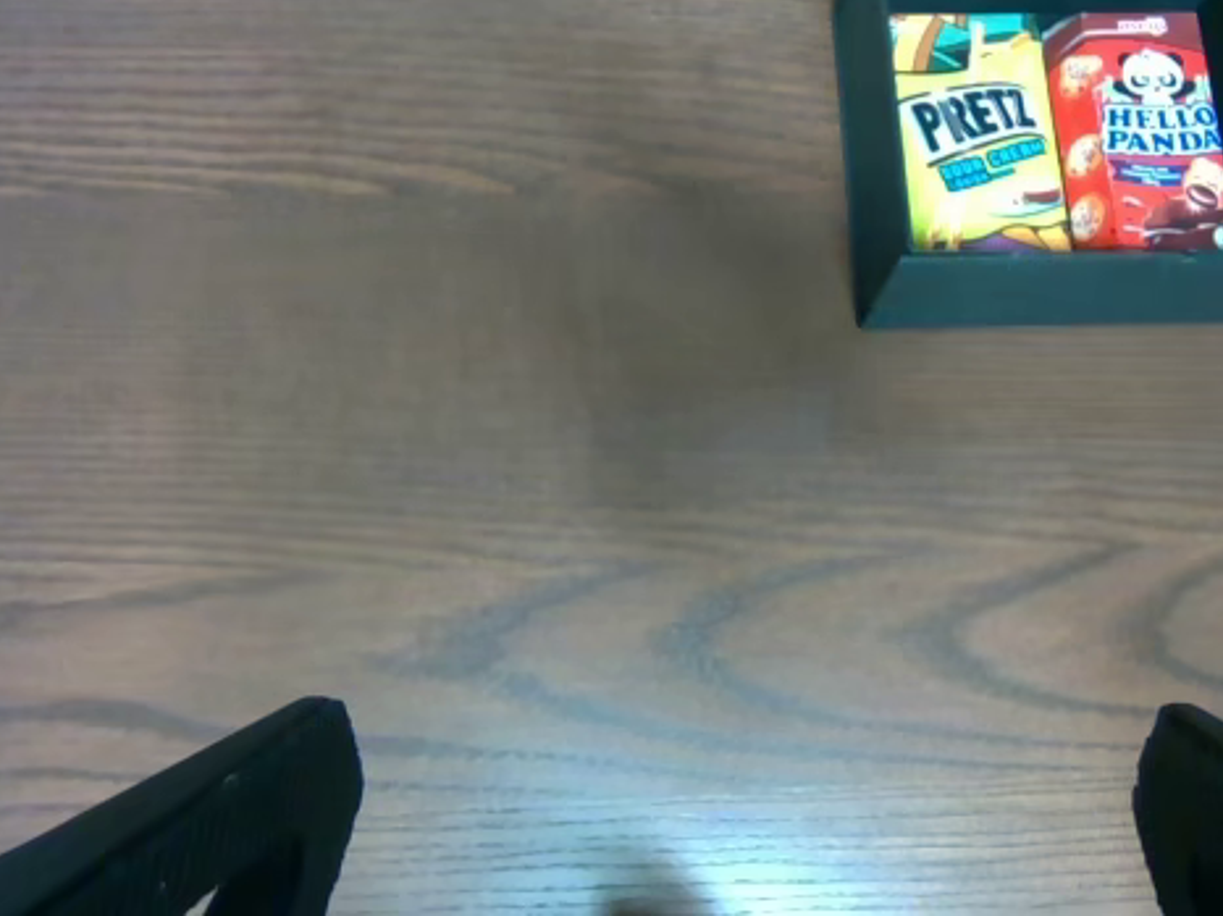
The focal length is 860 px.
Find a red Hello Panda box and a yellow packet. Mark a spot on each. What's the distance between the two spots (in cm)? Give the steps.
Red Hello Panda box: pixel (1150, 198), depth ≈ 38.0 cm
Yellow packet: pixel (982, 169), depth ≈ 38.9 cm
Gap across the image ≈ 7.5 cm
Depth gap = 38.9 − 38.0 = 0.9 cm
Straight-line distance = √(gap across the image² + depth gap²) = √(7.5² + 0.9²) = 7.6 cm
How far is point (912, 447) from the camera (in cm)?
39.3
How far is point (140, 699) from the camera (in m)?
0.348
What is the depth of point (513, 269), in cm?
40.1
